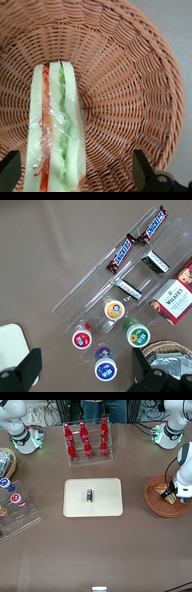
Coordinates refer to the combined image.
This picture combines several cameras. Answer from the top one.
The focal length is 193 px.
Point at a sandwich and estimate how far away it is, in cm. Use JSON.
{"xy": [55, 136], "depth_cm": 17.7}
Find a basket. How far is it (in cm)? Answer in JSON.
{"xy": [140, 92], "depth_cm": 25.7}
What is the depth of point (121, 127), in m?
0.263
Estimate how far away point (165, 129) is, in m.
0.230
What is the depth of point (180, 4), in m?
0.241
